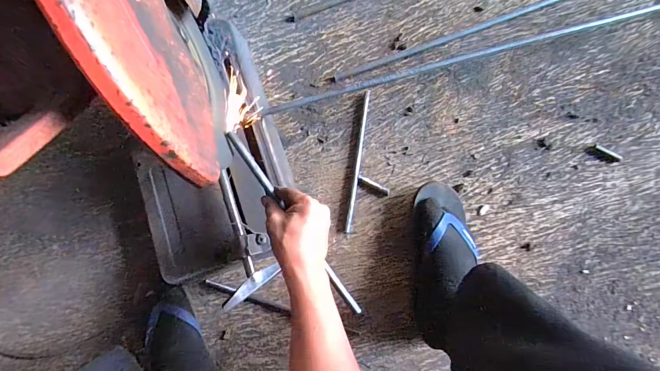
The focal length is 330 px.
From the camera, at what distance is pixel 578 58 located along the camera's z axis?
616mm

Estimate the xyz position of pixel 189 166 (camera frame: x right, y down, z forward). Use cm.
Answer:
(-12.0, -1.6, 28.0)

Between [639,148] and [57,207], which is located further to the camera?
[57,207]

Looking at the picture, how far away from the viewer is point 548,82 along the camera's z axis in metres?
0.616

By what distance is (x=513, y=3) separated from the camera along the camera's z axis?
2.111 feet

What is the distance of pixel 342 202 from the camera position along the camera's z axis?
0.621 metres

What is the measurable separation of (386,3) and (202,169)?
1.859 ft

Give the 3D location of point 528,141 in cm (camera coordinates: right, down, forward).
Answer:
(36.6, -8.2, 60.5)

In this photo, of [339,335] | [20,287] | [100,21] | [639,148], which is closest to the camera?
[100,21]

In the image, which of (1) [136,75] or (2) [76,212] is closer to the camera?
(1) [136,75]

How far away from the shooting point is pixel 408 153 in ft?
2.047

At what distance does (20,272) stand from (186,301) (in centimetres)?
35.6

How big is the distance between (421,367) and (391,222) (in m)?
0.253

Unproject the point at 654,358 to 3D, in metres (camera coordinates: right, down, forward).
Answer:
(0.535, 0.285, 0.541)

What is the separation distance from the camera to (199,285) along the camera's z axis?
24.51 inches

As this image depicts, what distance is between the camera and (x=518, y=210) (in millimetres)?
594

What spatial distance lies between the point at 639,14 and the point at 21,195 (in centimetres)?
127.4

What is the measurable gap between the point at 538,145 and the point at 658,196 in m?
0.219

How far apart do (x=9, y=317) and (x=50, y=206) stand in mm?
223

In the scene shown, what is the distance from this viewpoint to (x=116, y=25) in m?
0.229

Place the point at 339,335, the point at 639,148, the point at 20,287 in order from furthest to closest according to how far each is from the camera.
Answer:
the point at 20,287, the point at 639,148, the point at 339,335

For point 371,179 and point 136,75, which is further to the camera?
point 371,179

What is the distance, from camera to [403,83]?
2.107ft
